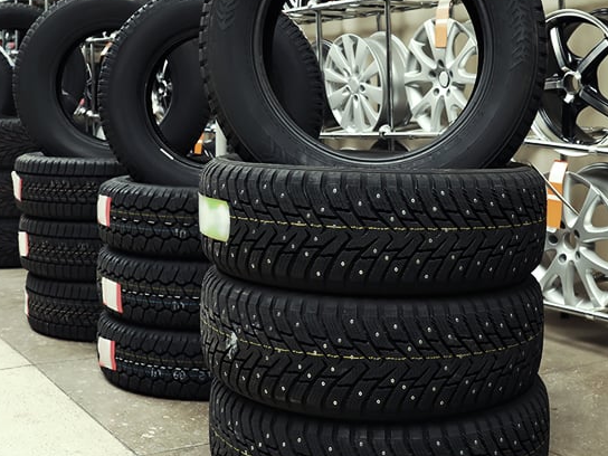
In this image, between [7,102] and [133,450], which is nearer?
[133,450]

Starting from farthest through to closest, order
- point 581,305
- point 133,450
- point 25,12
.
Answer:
point 25,12
point 581,305
point 133,450

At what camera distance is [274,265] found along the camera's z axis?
2.06m

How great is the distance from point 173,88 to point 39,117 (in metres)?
0.67

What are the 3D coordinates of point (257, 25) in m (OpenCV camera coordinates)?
(-0.12, -0.51, 2.29)

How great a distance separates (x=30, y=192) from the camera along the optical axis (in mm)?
4046

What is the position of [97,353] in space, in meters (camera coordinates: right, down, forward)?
(-0.79, 0.48, 3.60)

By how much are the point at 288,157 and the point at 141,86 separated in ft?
4.18

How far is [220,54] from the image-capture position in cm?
226

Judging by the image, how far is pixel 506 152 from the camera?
223 cm

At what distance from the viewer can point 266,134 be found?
7.35ft

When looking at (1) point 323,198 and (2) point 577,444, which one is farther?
(2) point 577,444

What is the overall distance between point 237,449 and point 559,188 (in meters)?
1.93

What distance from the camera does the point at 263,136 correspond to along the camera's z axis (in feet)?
7.35

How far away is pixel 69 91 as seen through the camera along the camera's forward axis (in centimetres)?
630

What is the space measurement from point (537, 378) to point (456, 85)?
257 centimetres

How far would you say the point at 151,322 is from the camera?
3.14 m

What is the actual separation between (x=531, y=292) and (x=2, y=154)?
4.14m

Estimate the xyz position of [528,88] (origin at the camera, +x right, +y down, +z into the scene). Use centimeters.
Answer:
(54, -34, 219)

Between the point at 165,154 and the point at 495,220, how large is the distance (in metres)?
1.60

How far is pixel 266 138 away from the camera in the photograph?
2.24 metres

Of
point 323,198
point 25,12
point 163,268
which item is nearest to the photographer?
point 323,198

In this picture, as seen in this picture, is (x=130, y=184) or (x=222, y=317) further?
(x=130, y=184)
